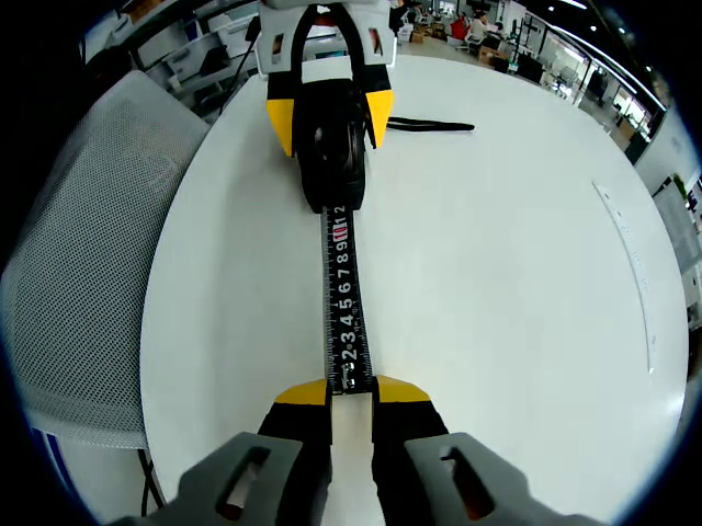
Prompt: I want to know how far the pale numbered blade at pixel 343,295 is from the camera.
A) 0.136 meters
B) 0.080 meters
C) 0.231 meters
Response: A

Prompt: From this vantage point, how far off is point 208,201?
A) 0.394 meters
B) 0.044 meters
C) 0.091 meters
D) 0.189 meters
Response: D

Prompt: Guess how far point 161,322 is from the lens.
A) 0.142 meters
B) 0.090 meters
Response: A

Prompt: Is it point 168,356 or point 479,123 that's farther from the camera?
A) point 168,356
B) point 479,123
Response: B

Prompt: Please report the distance between the lens and point 185,238.
A) 0.173 meters
B) 0.346 meters
Response: A

Prompt: How far from the camera would you say point 457,207 is?
A) 0.169 meters
B) 0.078 meters
C) 0.366 meters
Response: A

Prompt: Give the depth of point 381,193 relative to the camera.
A) 0.077 meters
B) 0.268 meters
C) 0.177 meters
D) 0.117 meters
Response: C

